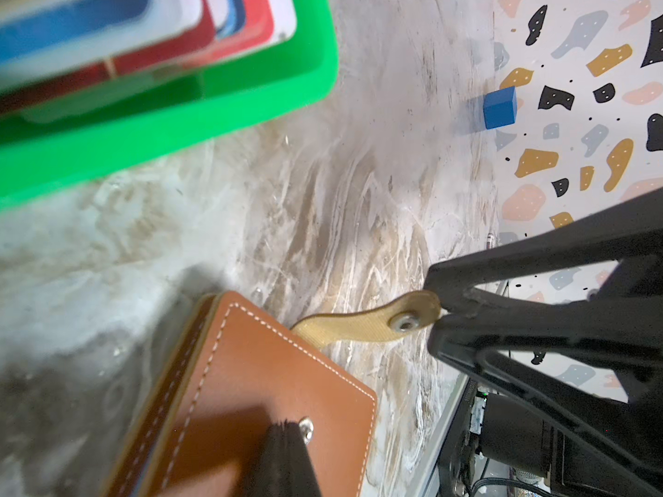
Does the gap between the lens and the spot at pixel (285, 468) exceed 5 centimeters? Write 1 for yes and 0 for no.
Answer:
1
